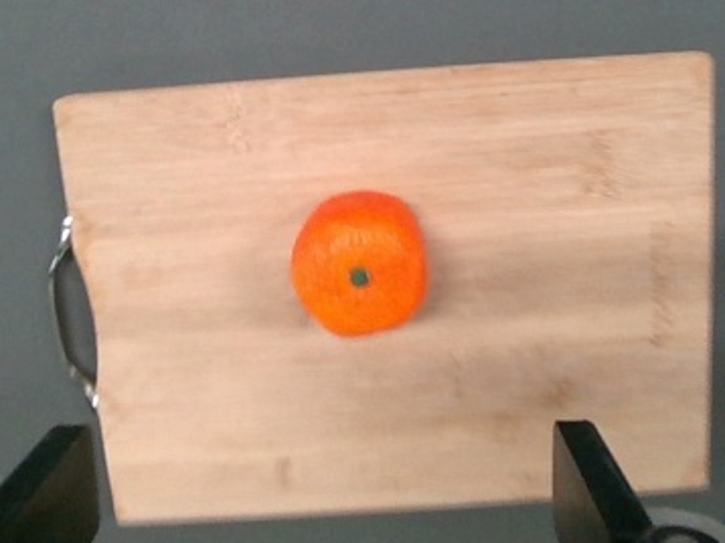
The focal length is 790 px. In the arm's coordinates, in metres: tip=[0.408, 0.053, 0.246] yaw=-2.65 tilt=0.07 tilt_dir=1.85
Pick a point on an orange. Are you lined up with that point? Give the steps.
Orange: pixel (359, 268)
Going straight down, the gripper lands at: (360, 248)
Offset right in the picture ≈ 0.000 m
Offset up in the picture ≈ -0.009 m
Picture right, in the arm's axes = (cos(yaw), sin(yaw)) = (cos(-2.65), sin(-2.65)) = (-0.882, -0.472)
Picture up, in the arm's axes = (-sin(yaw), cos(yaw)) = (0.472, -0.882)
Move = offset right × picture right + offset up × picture up = 0.000 × (-0.882, -0.472) + (-0.009) × (0.472, -0.882) = (-0.004, 0.008) m
Goal = tip + move = (0.408, 0.053) + (-0.004, 0.008) = (0.404, 0.061) m
Distance to move = √((-0.004)² + 0.008²) = 0.009 m
Lined up (within 0.02 m)? 0.009 < 0.02, so yes
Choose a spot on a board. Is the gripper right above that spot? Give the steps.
Board: pixel (553, 177)
Going straight down, the gripper lands at: (360, 248)
Offset right in the picture ≈ 0.098 m
Offset up in the picture ≈ 0.021 m
Picture right, in the arm's axes = (cos(yaw), sin(yaw)) = (cos(-2.65), sin(-2.65)) = (-0.882, -0.472)
Picture up, in the arm's axes = (-sin(yaw), cos(yaw)) = (0.472, -0.882)
Move = offset right × picture right + offset up × picture up = 0.098 × (-0.882, -0.472) + 0.021 × (0.472, -0.882) = (-0.077, -0.065) m
Goal = tip + move = (0.408, 0.053) + (-0.077, -0.065) = (0.331, -0.012) m
Distance to move = √((-0.077)² + (-0.065)²) = 0.101 m
Lined up (within 0.02 m)? 0.101 ≥ 0.02, so no
